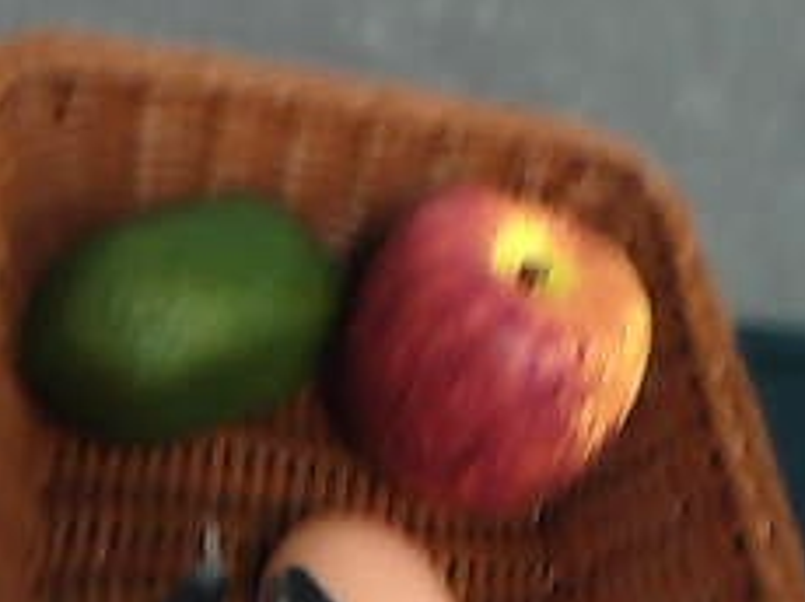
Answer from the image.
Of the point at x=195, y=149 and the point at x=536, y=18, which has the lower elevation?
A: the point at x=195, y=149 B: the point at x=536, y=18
B: the point at x=536, y=18
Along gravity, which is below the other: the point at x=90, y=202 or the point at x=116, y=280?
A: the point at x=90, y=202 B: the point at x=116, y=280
A: the point at x=90, y=202
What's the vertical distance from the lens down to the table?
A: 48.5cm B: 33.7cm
B: 33.7cm
